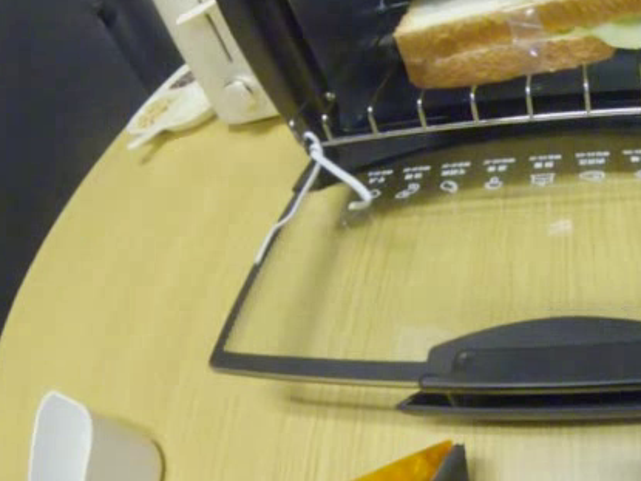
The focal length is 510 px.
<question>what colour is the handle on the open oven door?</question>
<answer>The oven door handle is black.</answer>
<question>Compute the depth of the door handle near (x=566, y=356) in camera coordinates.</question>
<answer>137 mm.</answer>
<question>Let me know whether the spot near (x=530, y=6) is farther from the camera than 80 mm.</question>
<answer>Yes.</answer>
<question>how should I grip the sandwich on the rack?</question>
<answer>gently, by the bread, without squeezing</answer>
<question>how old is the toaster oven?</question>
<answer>can't tell its age from a photo</answer>
